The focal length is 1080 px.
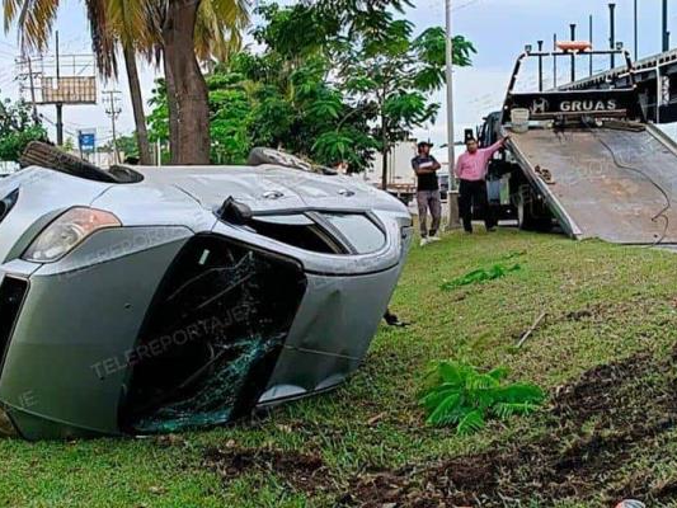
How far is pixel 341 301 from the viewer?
5516mm

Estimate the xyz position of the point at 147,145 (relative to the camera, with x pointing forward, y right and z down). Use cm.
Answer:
(2791, -496, -283)

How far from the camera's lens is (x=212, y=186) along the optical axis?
565cm

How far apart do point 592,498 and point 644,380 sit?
157 cm

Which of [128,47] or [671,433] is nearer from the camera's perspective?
[671,433]

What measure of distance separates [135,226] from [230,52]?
23668 mm

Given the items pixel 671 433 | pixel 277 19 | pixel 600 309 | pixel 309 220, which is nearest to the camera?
pixel 671 433

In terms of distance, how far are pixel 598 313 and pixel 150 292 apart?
148 inches

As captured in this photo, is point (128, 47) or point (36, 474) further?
point (128, 47)

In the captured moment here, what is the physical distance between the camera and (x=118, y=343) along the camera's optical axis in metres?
4.95

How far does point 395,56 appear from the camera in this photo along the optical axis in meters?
18.5

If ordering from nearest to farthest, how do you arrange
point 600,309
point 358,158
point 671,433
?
point 671,433 → point 600,309 → point 358,158

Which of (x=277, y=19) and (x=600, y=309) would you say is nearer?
(x=600, y=309)

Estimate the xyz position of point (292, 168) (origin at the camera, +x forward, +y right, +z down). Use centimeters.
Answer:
(694, -30, -55)

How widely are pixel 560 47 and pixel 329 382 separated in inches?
516

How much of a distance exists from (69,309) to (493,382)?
2.39 metres

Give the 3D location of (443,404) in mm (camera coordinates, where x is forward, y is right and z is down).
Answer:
(5740, 558, 798)

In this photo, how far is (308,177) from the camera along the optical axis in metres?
6.41

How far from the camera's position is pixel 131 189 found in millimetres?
5212

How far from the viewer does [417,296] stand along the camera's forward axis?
10740 millimetres

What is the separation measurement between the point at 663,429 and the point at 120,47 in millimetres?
23816

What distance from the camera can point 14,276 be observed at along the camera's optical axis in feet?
16.0

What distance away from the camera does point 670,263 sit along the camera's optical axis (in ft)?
30.9
